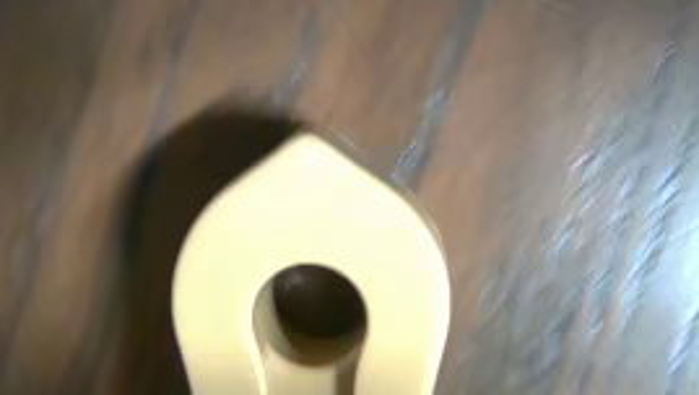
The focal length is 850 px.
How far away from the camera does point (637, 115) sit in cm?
8.7

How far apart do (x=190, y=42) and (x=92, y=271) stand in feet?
0.088

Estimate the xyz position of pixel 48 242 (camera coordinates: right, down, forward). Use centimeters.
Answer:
(-3.3, 0.5, 9.2)

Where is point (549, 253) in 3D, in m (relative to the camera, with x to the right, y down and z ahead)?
(0.021, 0.006, 0.089)

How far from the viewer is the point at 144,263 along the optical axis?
9.1 cm

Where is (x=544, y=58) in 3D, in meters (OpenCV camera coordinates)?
(0.020, -0.014, 0.087)

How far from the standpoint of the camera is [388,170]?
0.089 meters

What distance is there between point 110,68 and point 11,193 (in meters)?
0.017

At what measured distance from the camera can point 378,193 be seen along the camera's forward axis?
0.242ft

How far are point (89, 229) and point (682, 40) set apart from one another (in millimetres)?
64

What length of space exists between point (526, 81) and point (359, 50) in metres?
0.017

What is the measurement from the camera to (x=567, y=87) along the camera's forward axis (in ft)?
0.287

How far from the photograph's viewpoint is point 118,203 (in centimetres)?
9.1

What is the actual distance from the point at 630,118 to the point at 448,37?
0.79 inches

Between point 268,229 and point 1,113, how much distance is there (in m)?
0.036

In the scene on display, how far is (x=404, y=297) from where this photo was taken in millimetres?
75

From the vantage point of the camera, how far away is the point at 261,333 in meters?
0.078

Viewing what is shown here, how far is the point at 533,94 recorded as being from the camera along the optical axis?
3.45 inches
